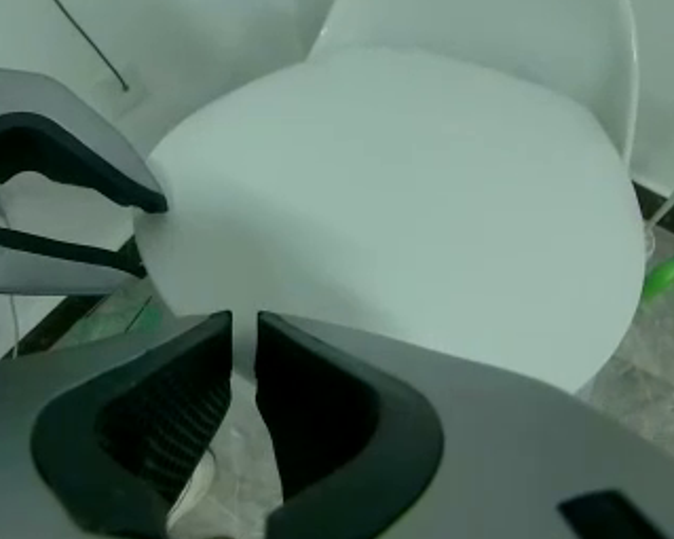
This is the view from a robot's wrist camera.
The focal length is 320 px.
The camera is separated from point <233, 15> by 55.1 cm.
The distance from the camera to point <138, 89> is 47.5 cm.
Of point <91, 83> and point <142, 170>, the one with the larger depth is point <91, 83>.
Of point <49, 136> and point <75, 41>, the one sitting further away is point <75, 41>.
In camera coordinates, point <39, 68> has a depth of 29.4 cm.
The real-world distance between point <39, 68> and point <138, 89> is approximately 20.6 cm.
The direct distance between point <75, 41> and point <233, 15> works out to 38.5 cm.
